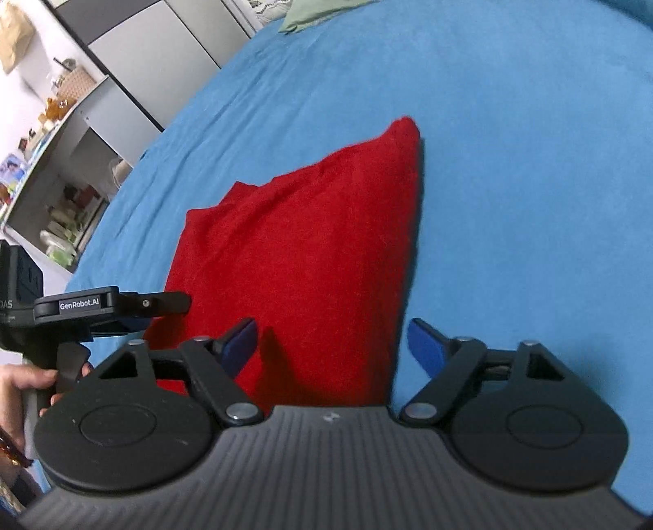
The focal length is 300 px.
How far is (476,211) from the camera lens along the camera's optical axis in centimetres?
18.8

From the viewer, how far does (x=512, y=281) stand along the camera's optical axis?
15.4 cm

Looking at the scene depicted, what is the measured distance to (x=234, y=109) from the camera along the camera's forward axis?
1.793 feet

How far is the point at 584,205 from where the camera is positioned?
0.486 ft

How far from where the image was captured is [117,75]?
780 millimetres

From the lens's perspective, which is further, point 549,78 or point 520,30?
point 520,30

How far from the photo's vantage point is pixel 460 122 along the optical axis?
240 mm

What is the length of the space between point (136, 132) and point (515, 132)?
1166 mm

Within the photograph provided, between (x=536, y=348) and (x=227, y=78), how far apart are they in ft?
3.172

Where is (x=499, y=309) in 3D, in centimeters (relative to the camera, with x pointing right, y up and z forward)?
(9.4, -2.9, 15.0)

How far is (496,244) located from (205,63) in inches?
59.25

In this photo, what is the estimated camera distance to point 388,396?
0.476ft

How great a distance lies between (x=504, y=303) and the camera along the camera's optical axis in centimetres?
15.0

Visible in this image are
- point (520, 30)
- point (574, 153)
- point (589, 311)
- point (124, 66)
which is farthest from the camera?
point (124, 66)

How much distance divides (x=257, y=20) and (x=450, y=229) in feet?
5.264

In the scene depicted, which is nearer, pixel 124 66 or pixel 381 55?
pixel 381 55

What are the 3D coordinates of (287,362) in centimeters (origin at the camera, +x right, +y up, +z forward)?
(-2.3, -5.4, 15.0)

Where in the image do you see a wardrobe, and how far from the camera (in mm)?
(154, 45), 896 mm
